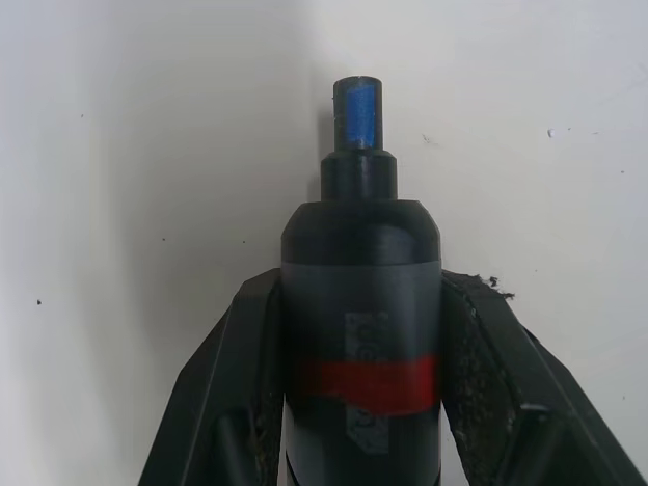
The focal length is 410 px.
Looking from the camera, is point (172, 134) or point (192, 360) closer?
point (192, 360)

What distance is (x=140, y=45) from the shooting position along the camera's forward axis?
0.102 m

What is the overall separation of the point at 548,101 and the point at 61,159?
0.127 metres

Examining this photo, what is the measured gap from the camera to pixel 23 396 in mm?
110

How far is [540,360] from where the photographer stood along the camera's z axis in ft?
0.206

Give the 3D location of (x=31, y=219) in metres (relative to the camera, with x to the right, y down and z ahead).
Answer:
(-0.076, -0.006, 0.106)

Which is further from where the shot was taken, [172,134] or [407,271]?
[172,134]

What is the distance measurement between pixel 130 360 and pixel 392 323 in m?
0.075

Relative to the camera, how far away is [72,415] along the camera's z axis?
0.364 feet

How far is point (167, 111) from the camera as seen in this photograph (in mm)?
103

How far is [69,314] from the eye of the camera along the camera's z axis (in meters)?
0.109

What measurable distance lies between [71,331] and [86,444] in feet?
0.105

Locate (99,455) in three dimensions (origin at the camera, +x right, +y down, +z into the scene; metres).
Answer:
(-0.062, 0.059, 0.112)

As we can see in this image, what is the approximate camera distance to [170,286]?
106mm

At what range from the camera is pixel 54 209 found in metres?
0.106

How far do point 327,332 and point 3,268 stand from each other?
0.300ft

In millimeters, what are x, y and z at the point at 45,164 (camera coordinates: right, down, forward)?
(-72, -20, 105)

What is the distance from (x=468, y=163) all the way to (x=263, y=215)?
2.03 inches

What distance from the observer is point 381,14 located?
10.0cm

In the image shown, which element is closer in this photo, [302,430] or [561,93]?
[302,430]
